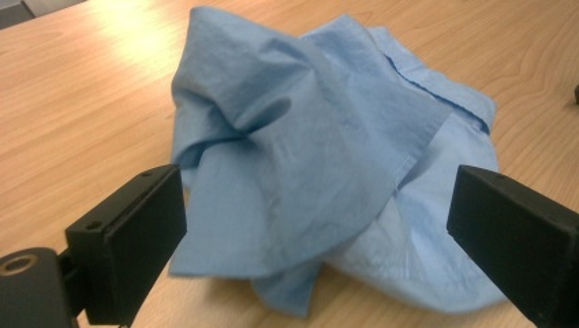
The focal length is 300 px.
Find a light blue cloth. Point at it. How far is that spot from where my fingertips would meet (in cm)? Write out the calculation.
Where the fingertips would meet: pixel (314, 183), depth ≈ 11.4 cm
Light blue cloth: pixel (314, 112), depth ≈ 15.8 cm
Ahead = object depth − fingertip depth = 15.8 − 11.4 = 4.4 cm
Right of the fingertips ≈ 0.4 cm
Down from the fingertips ≈ -3.5 cm
Total distance = √(ahead² + right² + down²) = √(4.4² + 0.4² + (-3.5)²) = 5.6 cm
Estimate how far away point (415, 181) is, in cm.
22.2
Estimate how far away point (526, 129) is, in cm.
25.4
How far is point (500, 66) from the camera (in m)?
0.30
